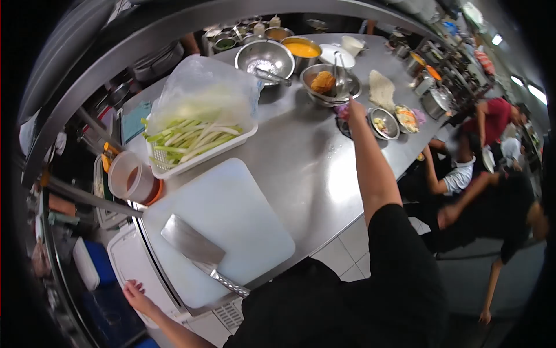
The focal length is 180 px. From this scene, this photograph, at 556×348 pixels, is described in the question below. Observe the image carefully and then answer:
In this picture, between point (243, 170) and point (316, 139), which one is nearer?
point (243, 170)

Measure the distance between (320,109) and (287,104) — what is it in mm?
141

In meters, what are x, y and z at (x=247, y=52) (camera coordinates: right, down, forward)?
(-0.166, -0.544, 0.631)

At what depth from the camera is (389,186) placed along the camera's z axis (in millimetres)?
340

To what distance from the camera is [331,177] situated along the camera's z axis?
0.629 m

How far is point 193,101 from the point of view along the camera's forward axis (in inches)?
18.02

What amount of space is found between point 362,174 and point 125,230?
3.335ft

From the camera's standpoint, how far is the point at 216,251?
1.433 ft

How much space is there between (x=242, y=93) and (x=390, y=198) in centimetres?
49.7

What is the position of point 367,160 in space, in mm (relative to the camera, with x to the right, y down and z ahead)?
(203, -38, 404)

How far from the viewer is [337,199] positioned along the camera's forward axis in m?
0.615

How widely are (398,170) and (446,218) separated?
38.5 cm

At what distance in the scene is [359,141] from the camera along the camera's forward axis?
439mm

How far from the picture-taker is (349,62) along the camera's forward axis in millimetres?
786

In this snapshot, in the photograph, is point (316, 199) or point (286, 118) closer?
point (316, 199)

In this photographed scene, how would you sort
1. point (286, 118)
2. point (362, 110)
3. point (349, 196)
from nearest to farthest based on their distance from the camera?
point (362, 110) → point (349, 196) → point (286, 118)

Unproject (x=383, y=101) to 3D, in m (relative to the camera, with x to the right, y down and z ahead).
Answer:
(0.528, -0.403, 0.791)

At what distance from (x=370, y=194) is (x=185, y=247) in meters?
0.515

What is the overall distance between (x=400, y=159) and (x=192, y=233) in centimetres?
87.4

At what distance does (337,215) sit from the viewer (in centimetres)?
59.6

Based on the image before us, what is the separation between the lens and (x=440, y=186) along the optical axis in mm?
998

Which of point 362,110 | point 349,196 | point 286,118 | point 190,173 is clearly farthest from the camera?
point 286,118

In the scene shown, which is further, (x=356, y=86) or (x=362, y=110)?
(x=356, y=86)
